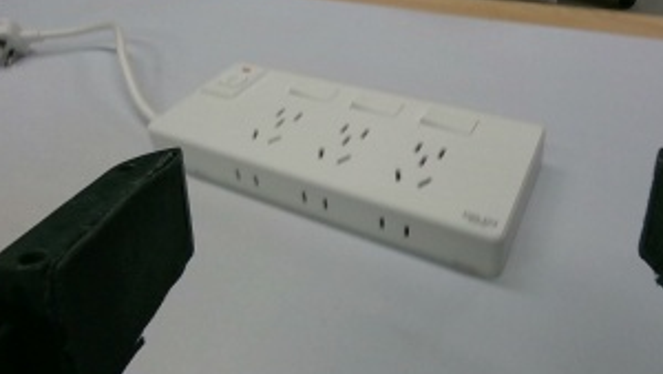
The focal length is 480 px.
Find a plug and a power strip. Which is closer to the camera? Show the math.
Plug: pixel (1, 38), depth ≈ 41.6 cm
Power strip: pixel (412, 171), depth ≈ 23.2 cm
Compare the depths: 23.2 < 41.6
Closer to the camera: power strip
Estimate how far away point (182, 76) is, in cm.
38.3
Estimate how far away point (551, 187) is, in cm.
25.0
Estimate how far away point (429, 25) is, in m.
0.421
